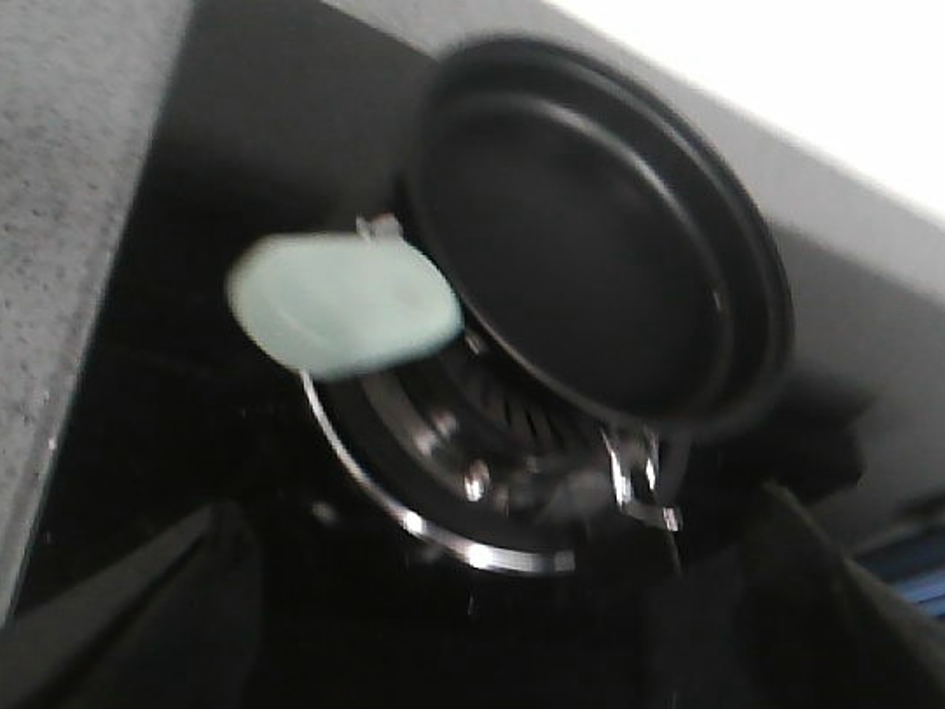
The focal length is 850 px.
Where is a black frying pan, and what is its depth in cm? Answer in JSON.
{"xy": [598, 240], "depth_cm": 33.2}
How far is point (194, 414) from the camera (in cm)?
28.2
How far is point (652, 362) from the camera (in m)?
0.314
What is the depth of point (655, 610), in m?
0.346
